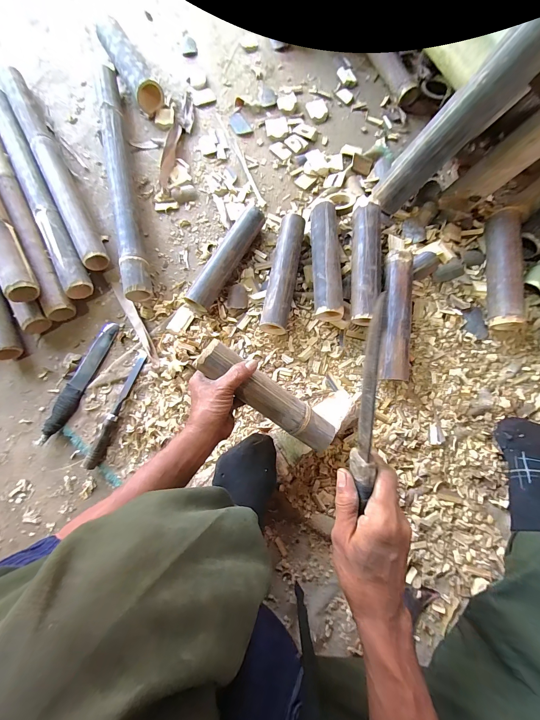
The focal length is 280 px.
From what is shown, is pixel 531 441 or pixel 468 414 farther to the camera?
pixel 468 414

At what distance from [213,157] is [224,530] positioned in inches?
32.57

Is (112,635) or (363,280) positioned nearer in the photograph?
(112,635)

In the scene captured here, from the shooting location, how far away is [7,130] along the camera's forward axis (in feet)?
2.224

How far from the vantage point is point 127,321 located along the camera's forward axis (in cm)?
62.9

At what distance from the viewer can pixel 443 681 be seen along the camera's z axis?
0.352 m

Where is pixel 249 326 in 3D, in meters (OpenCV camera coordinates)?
(-0.045, -0.074, 0.615)

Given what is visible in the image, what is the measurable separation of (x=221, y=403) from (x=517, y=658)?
47.9cm

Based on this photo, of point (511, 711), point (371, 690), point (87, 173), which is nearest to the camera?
point (371, 690)

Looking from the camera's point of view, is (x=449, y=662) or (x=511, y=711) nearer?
(x=511, y=711)

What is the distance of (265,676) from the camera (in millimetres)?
316

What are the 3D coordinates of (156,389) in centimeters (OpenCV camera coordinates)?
(-23.9, 6.2, 59.4)

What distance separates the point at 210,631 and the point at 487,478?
0.595 m

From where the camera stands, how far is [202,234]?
0.678 meters

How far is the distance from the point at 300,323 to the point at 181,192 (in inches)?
17.34

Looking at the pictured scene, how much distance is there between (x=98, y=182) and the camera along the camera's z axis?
0.705 m

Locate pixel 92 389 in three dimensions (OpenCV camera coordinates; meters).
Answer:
(-0.374, 0.061, 0.592)

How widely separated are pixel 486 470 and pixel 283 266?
0.564 meters

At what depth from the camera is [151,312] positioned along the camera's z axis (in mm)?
633

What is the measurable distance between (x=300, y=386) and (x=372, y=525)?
13.28 inches

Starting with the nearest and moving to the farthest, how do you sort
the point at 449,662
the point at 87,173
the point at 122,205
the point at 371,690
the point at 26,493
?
the point at 371,690
the point at 449,662
the point at 26,493
the point at 122,205
the point at 87,173

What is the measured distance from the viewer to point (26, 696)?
94 mm

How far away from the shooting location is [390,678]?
0.252 m
